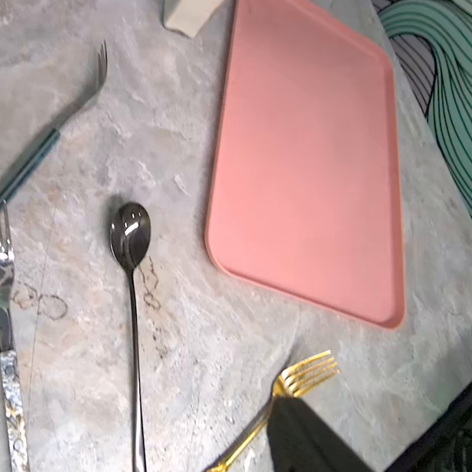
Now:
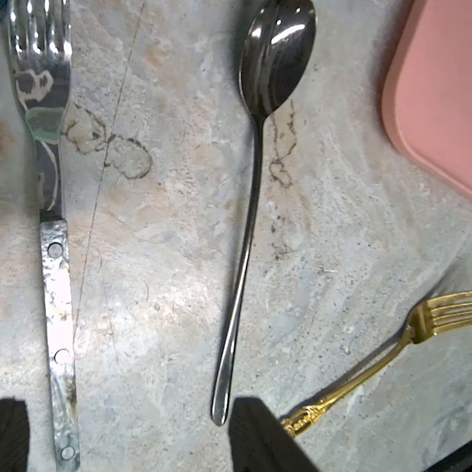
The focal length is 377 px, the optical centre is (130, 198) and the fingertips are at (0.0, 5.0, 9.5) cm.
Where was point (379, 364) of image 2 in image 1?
[258, 428]
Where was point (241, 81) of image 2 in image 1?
[114, 252]
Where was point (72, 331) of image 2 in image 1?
[24, 427]
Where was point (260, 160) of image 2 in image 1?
[134, 294]
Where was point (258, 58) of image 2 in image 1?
[119, 239]
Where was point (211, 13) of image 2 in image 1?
[91, 219]
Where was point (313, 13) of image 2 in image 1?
[144, 212]
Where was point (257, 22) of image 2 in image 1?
[113, 222]
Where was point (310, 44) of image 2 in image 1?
[147, 227]
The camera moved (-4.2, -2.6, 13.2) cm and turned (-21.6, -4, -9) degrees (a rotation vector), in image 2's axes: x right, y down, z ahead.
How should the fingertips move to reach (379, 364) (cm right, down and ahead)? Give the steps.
Same point in image 1: (258, 428)
Lens distortion: small
Without the rotation = (258, 428) rotated by (21.6, 4, 9) degrees = (244, 282)
Disparity in x = 244 - 379 = -135 px
Pixels from centre = 244 - 130 = 114 px
Depth = (focal length * move right - pixels from centre * move ahead) / disparity = (377 * (-4.2) - 114 * 13.2) / (-135) = (-1583.4 - 1504.8) / (-135) = -3088.2 / (-135) = 22.9 cm
Right of the camera ~ 15.2 cm
Down from the camera ~ 9.4 cm
Offset = (right, down, depth) - fingertips = (15.2, 9.4, 22.9) - (0.0, 5.0, 9.5) = (15.2, 4.4, 13.4) cm
Would the fingertips close on that exact spot? no
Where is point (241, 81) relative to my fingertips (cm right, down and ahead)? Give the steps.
Same point in image 1: (114, 252)
Lens distortion: small
Without the rotation = (114, 252) rotated by (21.6, 4, 9) degrees = (144, 107)
Disparity in x = 144 - 241 = -97 px
Pixels from centre = 144 - 130 = 14 px
Depth = (focal length * move right - pixels from centre * move ahead) / disparity = (377 * (-4.2) - 14 * 13.2) / (-97) = (-1583.4 - 184.8) / (-97) = -1768.2 / (-97) = 18.2 cm
Right of the camera ~ 5.3 cm
Down from the camera ~ -5.3 cm
Offset = (right, down, depth) - fingertips = (5.3, -5.3, 18.2) - (0.0, 5.0, 9.5) = (5.3, -10.3, 8.7) cm
Would the fingertips close on that exact spot? no
